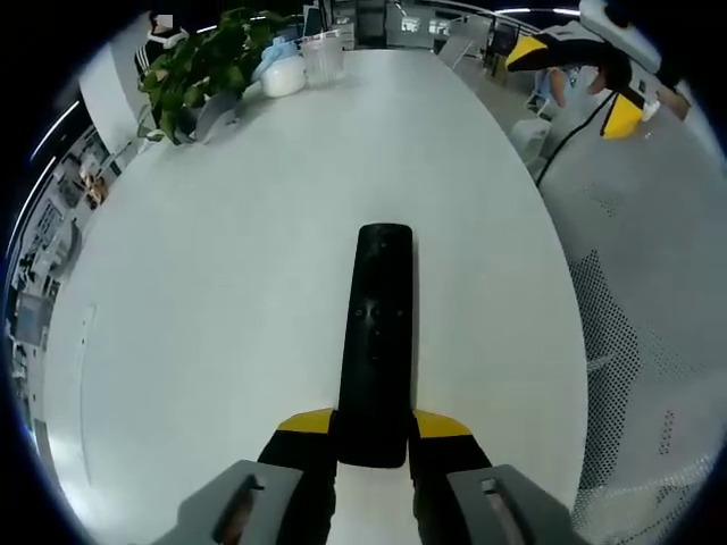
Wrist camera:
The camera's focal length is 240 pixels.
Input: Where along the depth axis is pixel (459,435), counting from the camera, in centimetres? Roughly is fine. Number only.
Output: 8
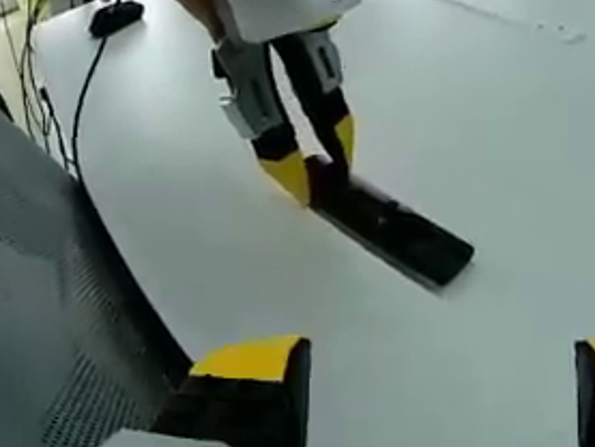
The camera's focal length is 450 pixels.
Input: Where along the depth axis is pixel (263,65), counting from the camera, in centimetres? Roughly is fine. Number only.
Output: 27
